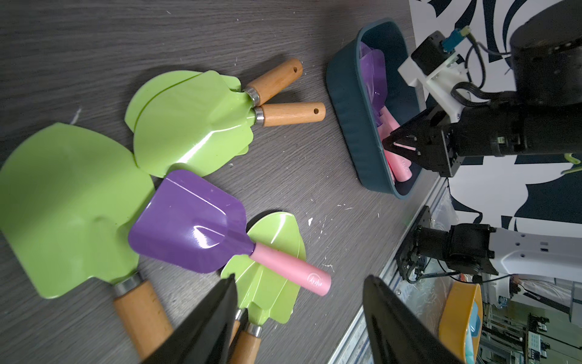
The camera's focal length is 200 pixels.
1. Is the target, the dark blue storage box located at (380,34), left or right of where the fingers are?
Right.
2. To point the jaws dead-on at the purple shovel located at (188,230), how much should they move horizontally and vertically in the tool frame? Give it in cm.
It's 9.2 cm to the left and 3.1 cm down in the gripper's frame.
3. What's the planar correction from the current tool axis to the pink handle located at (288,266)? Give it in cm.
The alignment correction needed for the pink handle located at (288,266) in the gripper's frame is 0.8 cm to the left and 8.9 cm down.
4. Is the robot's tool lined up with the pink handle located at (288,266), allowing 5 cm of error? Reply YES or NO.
NO.
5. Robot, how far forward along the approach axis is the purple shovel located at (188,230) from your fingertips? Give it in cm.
7.4 cm or so.
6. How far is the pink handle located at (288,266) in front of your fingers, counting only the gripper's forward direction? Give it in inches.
Approx. 3.5 in.
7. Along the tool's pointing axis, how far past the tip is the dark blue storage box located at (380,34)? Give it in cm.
Estimated 30.4 cm.
